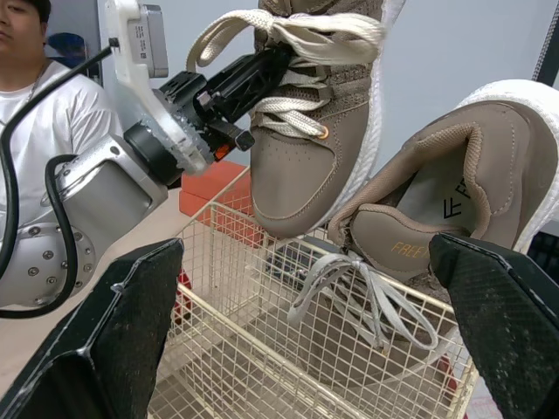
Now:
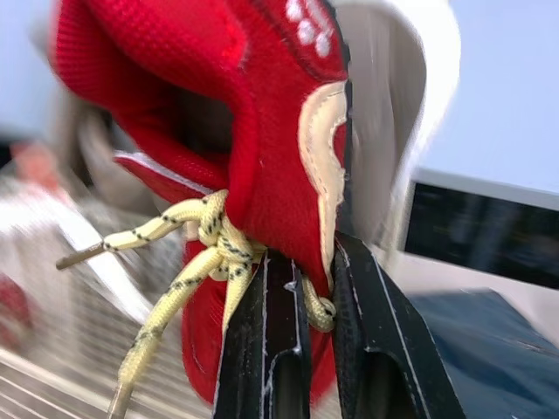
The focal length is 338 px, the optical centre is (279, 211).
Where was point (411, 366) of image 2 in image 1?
on the gripper
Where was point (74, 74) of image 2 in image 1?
moved
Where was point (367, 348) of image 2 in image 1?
on the gripper
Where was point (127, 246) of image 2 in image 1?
[320, 264]
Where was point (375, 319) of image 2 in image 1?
on the gripper
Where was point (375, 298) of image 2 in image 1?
on the gripper
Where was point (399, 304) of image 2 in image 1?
on the gripper
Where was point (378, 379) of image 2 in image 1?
on the gripper
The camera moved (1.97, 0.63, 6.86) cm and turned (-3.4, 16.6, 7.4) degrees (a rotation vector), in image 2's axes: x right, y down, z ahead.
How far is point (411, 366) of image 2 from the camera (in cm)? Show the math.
In image 1: it moves with the camera, so can't triangulate
Depth by eye ≈ 5.7 cm
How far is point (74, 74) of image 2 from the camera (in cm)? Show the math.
In image 1: it moved, so can't triangulate
Depth by eye ≈ 7.0 cm
